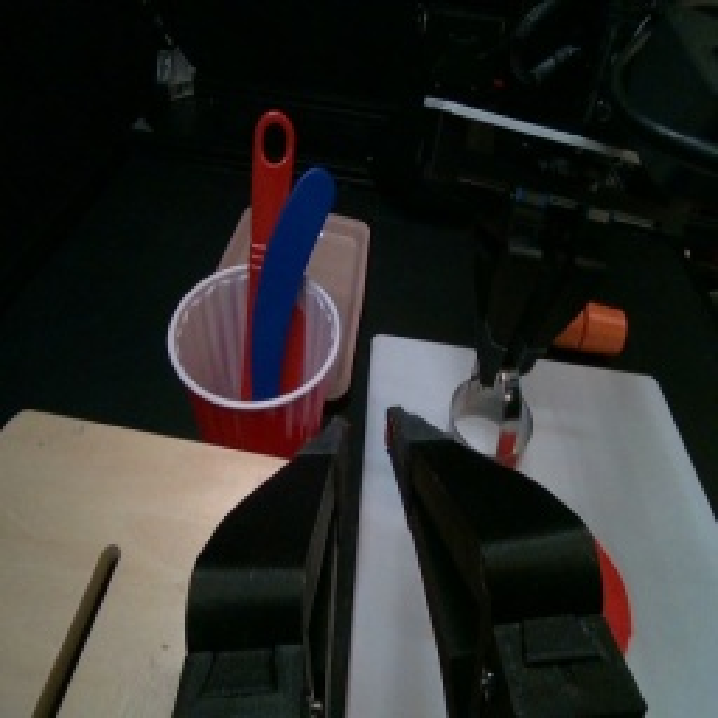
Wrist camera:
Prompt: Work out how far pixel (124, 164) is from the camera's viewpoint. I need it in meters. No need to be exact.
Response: Its depth is about 0.55 m.

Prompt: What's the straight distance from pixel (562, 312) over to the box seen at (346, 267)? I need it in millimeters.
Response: Roughly 247 mm in a straight line.

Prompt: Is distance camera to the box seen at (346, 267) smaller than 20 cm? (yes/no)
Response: no

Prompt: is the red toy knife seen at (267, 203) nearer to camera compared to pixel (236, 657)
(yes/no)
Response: no

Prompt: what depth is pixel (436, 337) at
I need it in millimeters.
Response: It's 413 mm away.

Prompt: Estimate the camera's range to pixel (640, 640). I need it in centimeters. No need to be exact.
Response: Roughly 27 cm.

